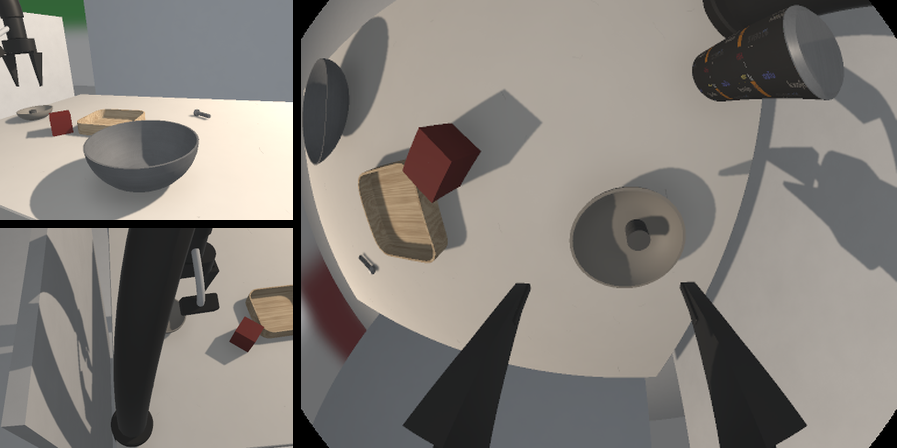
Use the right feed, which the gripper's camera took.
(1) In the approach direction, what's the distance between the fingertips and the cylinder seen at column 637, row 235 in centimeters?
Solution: 8.7
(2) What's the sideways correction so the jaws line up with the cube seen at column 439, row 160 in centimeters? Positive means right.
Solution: -14.5
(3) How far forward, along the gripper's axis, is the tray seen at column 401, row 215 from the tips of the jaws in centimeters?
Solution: 11.4
